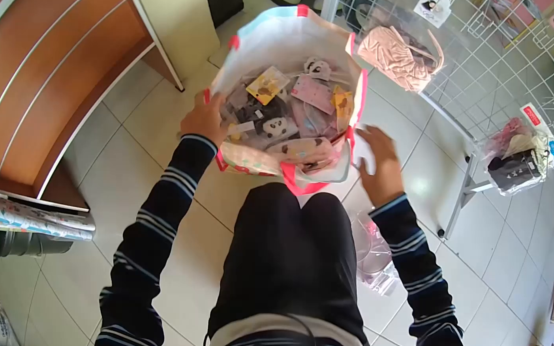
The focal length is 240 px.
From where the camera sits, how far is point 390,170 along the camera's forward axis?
31.5cm

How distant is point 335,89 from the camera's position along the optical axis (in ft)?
2.130

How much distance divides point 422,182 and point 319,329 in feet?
2.155

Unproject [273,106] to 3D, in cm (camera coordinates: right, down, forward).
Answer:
(-1.0, -17.5, 62.5)

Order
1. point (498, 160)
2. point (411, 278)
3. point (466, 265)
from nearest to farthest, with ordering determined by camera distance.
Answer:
point (411, 278)
point (498, 160)
point (466, 265)

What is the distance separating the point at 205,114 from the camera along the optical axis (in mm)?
369

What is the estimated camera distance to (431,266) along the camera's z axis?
30.2 centimetres

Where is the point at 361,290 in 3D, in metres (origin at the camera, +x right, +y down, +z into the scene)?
(0.259, 0.368, 0.662)

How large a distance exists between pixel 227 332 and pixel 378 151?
0.396 m

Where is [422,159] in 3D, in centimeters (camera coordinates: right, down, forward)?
(53.3, -5.2, 77.6)

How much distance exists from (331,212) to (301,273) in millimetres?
170

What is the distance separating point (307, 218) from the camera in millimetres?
519

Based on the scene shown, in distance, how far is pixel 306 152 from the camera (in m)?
0.601

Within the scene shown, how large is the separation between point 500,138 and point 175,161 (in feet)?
2.349

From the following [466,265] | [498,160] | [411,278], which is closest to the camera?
[411,278]

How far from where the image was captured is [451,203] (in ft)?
2.420

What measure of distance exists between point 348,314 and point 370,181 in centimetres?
26.5

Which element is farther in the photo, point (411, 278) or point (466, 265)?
point (466, 265)

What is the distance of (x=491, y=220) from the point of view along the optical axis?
71.8cm

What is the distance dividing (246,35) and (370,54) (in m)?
0.295

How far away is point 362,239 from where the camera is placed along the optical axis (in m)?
0.676

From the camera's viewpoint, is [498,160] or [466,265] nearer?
[498,160]
